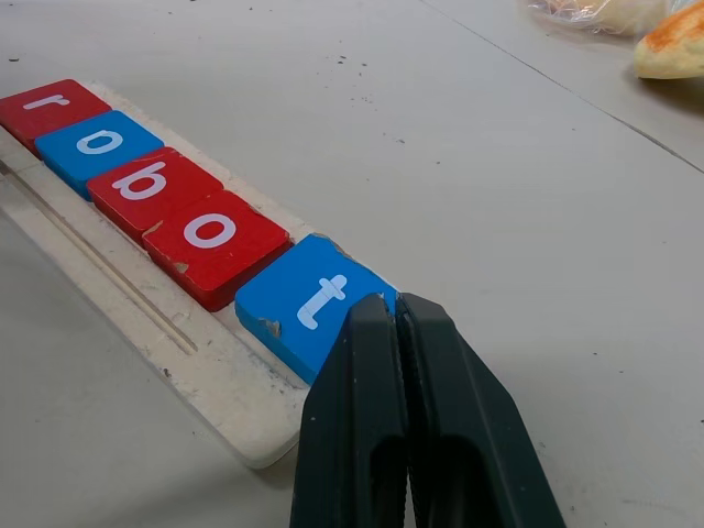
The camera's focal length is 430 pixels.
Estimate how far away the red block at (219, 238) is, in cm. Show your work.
True span ≈ 3.1 cm
Opposite edges: (175, 280), (252, 208)
Apparent span = √((252 - 175)² + (280 - 208)²) = 105 px
Distance from the camera = focal length · true span / apparent span = 430 · 3.1 / 105 = 12.7 cm
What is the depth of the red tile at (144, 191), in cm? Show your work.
True span ≈ 3.1 cm
Opposite edges: (109, 217), (189, 160)
Apparent span = √((189 - 109)² + (217 - 160)²) = 98 px
Distance from the camera = focal length · true span / apparent span = 430 · 3.1 / 98 = 13.6 cm
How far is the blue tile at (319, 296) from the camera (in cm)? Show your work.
True span ≈ 3.2 cm
Opposite edges: (265, 345), (358, 263)
Apparent span = √((358 - 265)² + (345 - 263)²) = 124 px
Distance from the camera = focal length · true span / apparent span = 430 · 3.2 / 124 = 11.1 cm
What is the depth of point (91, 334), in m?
0.109
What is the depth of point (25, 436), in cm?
9.3
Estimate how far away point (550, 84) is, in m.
0.216
